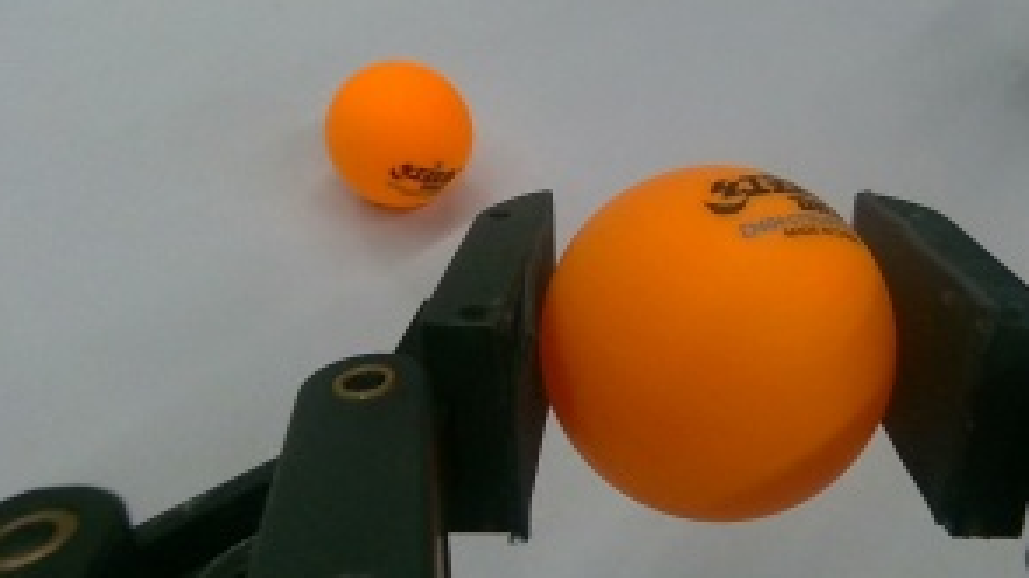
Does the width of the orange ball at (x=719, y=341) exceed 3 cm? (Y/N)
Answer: Y
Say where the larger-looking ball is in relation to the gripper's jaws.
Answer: Between the two jaws.
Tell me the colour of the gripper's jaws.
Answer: The gripper's jaws are black.
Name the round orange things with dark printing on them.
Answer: Table tennis balls.
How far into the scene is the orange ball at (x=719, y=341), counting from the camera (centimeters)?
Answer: The depth is 7.9 cm.
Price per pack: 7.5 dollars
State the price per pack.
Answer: The price per pack is 7.5 dollars.
